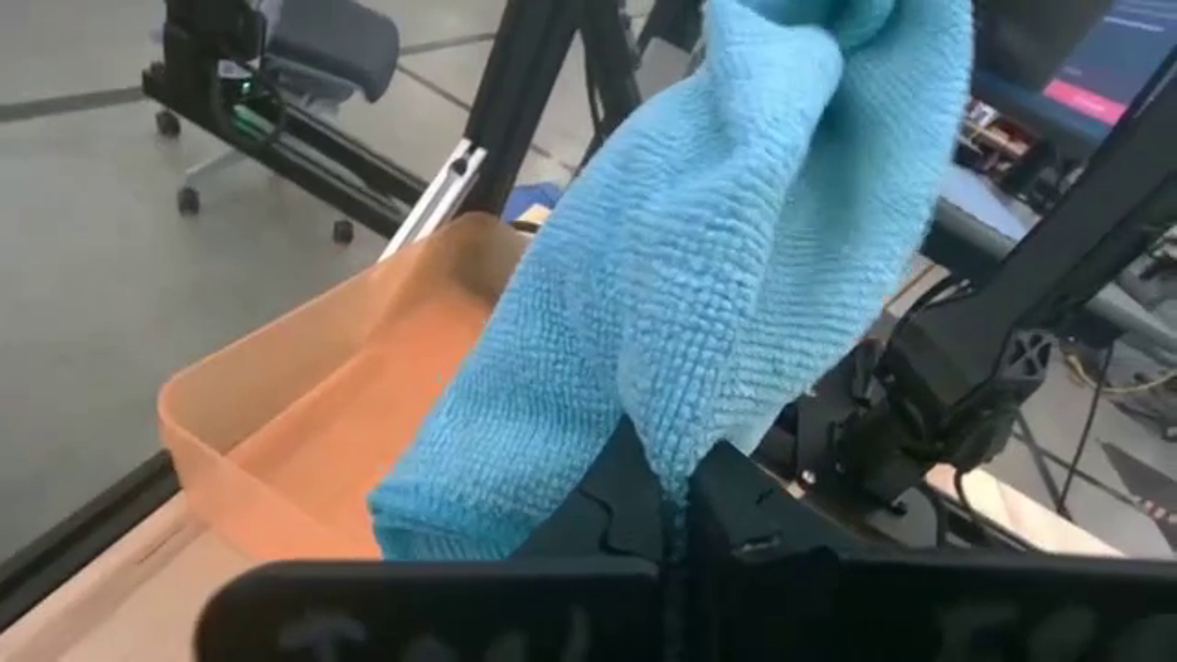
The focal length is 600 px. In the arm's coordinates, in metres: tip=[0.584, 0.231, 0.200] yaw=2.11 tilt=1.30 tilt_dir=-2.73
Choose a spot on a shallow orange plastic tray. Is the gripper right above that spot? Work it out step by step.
Shallow orange plastic tray: at (291, 414)
Going straight down, the gripper lands at: (650, 437)
Offset right in the picture ~ -0.090 m
Offset up in the picture ~ 0.144 m
Picture right, in the arm's axes = (cos(yaw), sin(yaw)) = (cos(2.11), sin(2.11)) = (-0.513, 0.858)
Picture up, in the arm's axes = (-sin(yaw), cos(yaw)) = (-0.858, -0.513)
Move = offset right * picture right + offset up * picture up = -0.090 * (-0.513, 0.858) + 0.144 * (-0.858, -0.513) = (-0.077, -0.151) m
Goal = tip + move = (0.584, 0.231) + (-0.077, -0.151) = (0.507, 0.080) m
Length of the move = sqrt((-0.077)**2 + (-0.151)**2) = 0.169 m
Lined up (within 0.02 m)? 0.169 >= 0.02, so no
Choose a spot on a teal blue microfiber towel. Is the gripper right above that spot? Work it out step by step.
Teal blue microfiber towel: at (712, 267)
Going straight down, the gripper lands at: (650, 437)
Offset right in the picture ~ -0.008 m, ignoring height (the point only appears right of the landing spot because of the viewpoint)
Offset up in the picture ~ 0.004 m
Picture right, in the arm's axes = (cos(yaw), sin(yaw)) = (cos(2.11), sin(2.11)) = (-0.513, 0.858)
Picture up, in the arm's axes = (-sin(yaw), cos(yaw)) = (-0.858, -0.513)
Move = offset right * picture right + offset up * picture up = -0.008 * (-0.513, 0.858) + 0.004 * (-0.858, -0.513) = (0.001, -0.009) m
Goal = tip + move = (0.584, 0.231) + (0.001, -0.009) = (0.585, 0.222) m
Length of the move = sqrt(0.001**2 + (-0.009)**2) = 0.009 m
Lined up (within 0.02 m)? 0.009 < 0.02, so yes
